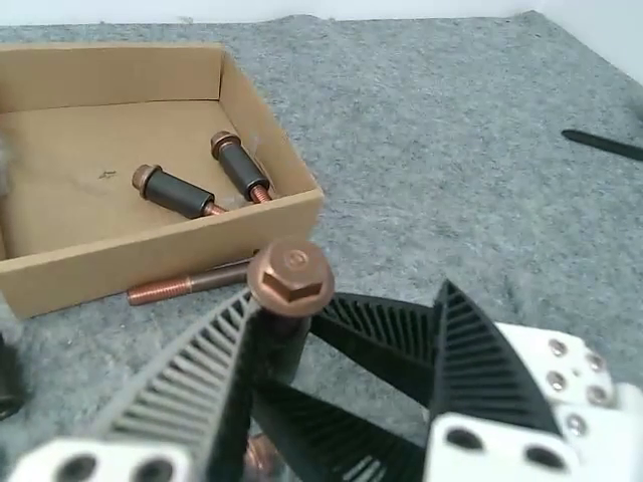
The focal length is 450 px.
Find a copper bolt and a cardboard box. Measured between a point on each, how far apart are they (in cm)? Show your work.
Copper bolt: at (291, 280), depth ≈ 10.9 cm
Cardboard box: at (90, 112), depth ≈ 34.3 cm
Offset in the image plane ≈ 19.3 cm
Depth offset = 34.3 - 10.9 = 23.4 cm
Straight-line distance = √(offset in the image plane² + depth offset²) = √(19.3² + 23.4²) = 30.3 cm
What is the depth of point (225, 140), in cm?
33.3
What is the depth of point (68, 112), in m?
0.34
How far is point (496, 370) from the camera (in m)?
0.09
